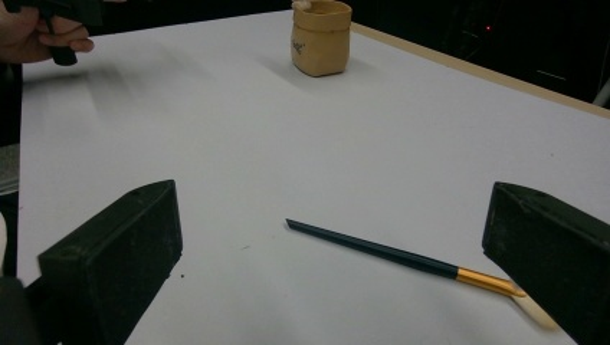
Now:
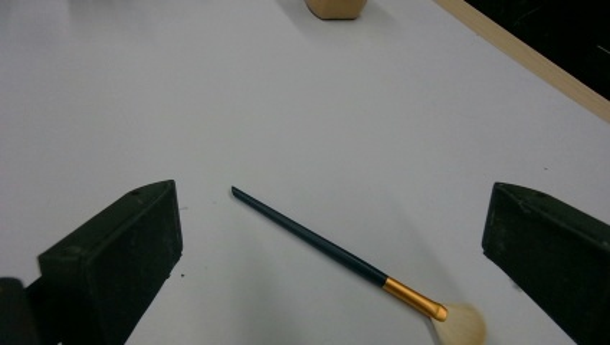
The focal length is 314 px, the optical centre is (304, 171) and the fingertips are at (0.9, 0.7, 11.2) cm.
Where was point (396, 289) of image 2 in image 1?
[470, 278]
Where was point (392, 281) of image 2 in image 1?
[464, 270]
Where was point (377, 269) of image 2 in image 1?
[447, 263]
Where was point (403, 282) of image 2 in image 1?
[476, 270]
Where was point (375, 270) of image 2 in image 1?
[445, 264]
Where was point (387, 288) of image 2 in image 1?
[461, 278]
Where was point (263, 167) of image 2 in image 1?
[308, 199]
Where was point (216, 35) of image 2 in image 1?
[227, 102]
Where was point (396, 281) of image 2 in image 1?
[469, 270]
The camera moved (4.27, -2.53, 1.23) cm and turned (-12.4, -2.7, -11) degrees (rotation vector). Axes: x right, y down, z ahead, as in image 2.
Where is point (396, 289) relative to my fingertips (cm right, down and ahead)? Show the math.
In image 1: (470, 278)
Lens distortion: small
Corrected for the turn = (470, 278) rotated by (12.4, 2.7, 11) degrees = (462, 238)
Disparity in x = 462 − 396 = 66 px
Pixels from centre = 462 − 304 = 158 px
Depth = (focal length × move right − pixels from centre × move ahead) / disparity = (314 × 4.27 − 158 × 1.23) / 66 = (1340.78 − 194.34) / 66 = 1146.44 / 66 = 17.4 cm
Right of the camera = (x − centre x) × depth / focal length = (396 − 304) × 17.4 / 314 = 5.1 cm
Down from the camera = (y − centre y) × depth / focal length = (289 − 171) × 17.4 / 314 = 6.5 cm
From the fingertips = (right, down, depth) − fingertips = (5.1, 6.5, 17.4) − (0.9, 0.7, 11.2) = (4.2, 5.8, 6.2) cm
Is that point where the fingertips would close? no
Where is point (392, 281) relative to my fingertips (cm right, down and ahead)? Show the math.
In image 1: (464, 270)
Lens distortion: small
Corrected for the turn = (464, 270) rotated by (12.4, 2.7, 11) degrees = (459, 230)
Disparity in x = 459 − 392 = 67 px
Pixels from centre = 459 − 304 = 155 px
Depth = (focal length × move right − pixels from centre × move ahead) / disparity = (314 × 4.27 − 155 × 1.23) / 67 = (1340.78 − 190.65) / 67 = 1150.13 / 67 = 17.2 cm
Right of the camera = (x − centre x) × depth / focal length = (392 − 304) × 17.2 / 314 = 4.8 cm
Down from the camera = (y − centre y) × depth / focal length = (281 − 171) × 17.2 / 314 = 6.0 cm
From the fingertips = (right, down, depth) − fingertips = (4.8, 6.0, 17.2) − (0.9, 0.7, 11.2) = (3.9, 5.3, 6.0) cm
Is that point where the fingertips would close? no
